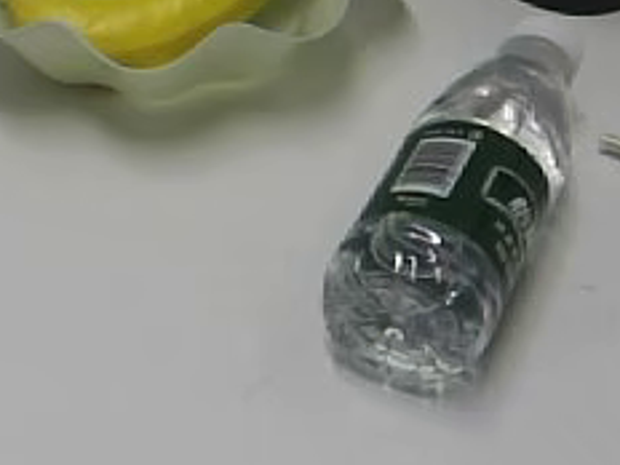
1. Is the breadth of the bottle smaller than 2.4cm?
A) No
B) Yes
A) No
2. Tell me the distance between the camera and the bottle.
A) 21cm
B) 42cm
B) 42cm
